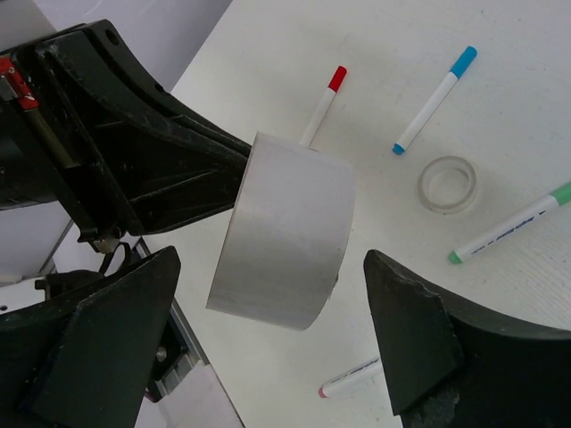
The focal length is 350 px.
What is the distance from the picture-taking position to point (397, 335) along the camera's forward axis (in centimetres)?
11.0

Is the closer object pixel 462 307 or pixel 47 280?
pixel 462 307

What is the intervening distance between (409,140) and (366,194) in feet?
0.229

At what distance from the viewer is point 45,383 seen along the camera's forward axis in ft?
0.225

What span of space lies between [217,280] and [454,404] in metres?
0.088

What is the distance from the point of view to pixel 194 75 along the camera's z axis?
0.591m

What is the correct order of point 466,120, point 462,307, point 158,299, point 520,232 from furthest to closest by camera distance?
point 466,120
point 520,232
point 158,299
point 462,307

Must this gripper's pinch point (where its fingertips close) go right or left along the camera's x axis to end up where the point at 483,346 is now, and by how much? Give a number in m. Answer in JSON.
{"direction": "right", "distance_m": 0.042}

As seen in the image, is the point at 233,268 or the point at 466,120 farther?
the point at 466,120

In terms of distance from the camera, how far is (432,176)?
0.339 meters

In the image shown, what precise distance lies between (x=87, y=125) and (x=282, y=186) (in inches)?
3.72

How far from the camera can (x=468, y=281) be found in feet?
0.998

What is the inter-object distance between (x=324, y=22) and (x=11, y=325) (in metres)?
0.491

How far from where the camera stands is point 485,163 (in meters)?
0.317

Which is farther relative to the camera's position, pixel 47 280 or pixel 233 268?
pixel 47 280

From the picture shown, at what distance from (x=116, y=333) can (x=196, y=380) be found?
39.4 centimetres

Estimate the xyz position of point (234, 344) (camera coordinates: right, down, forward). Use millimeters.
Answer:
(-63, 153, 425)

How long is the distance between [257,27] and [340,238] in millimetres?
500

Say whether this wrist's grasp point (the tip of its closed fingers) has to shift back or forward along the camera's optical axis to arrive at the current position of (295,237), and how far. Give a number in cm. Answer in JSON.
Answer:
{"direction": "back", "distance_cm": 1.9}

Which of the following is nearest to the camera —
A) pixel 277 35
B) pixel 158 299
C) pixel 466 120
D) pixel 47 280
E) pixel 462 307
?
pixel 462 307

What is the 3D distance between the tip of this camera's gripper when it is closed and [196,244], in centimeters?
37.0

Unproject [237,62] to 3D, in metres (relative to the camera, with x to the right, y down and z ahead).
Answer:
(-0.074, -0.241, 0.535)

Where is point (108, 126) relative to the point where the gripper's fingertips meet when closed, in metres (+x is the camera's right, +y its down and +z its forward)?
(-0.077, -0.060, 0.013)

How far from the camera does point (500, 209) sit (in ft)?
0.993

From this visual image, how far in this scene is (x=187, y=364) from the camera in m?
0.460

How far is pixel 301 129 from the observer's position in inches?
17.36

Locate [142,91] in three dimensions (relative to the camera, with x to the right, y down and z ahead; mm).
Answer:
(-71, -63, 171)
